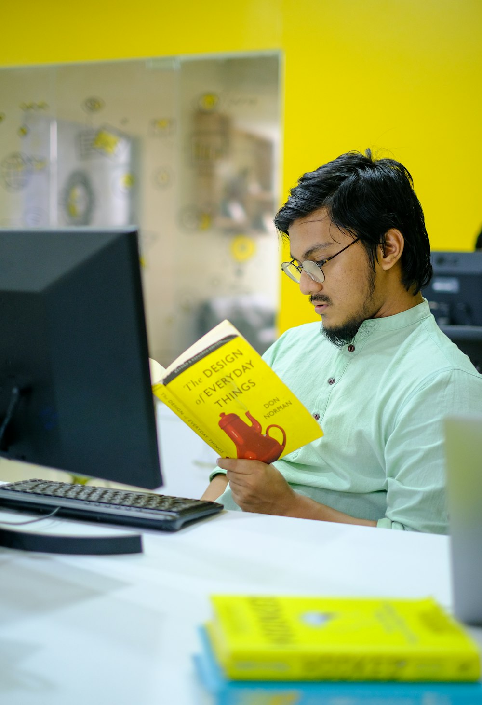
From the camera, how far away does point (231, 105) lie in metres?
3.98

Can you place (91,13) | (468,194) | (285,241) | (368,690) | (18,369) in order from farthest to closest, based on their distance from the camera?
(91,13), (468,194), (285,241), (18,369), (368,690)

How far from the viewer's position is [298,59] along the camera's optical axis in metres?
3.83

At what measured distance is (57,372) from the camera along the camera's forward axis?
3.41 feet

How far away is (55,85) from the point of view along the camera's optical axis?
437 cm

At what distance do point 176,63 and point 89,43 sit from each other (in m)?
0.61

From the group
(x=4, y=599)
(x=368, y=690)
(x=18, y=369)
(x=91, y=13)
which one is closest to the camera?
(x=368, y=690)

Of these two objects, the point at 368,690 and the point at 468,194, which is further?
the point at 468,194

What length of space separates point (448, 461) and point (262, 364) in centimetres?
50

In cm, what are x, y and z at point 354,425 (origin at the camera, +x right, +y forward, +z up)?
(24, 150, -15)

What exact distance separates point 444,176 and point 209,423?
2.81 metres

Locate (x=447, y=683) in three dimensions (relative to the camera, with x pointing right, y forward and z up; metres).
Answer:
(0.19, 0.66, -0.31)

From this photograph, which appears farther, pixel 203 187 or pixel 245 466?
pixel 203 187

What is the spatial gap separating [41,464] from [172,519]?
0.75ft

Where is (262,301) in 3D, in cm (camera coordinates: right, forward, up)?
(12, 404, 29)

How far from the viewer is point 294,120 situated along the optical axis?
3.86 m

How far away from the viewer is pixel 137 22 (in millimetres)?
4145

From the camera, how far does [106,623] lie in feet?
2.72

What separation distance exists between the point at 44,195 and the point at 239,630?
4175 mm

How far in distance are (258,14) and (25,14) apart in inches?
61.2

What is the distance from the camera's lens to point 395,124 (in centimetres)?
370

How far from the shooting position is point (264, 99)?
3.93 m

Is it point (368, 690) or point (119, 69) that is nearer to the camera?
point (368, 690)
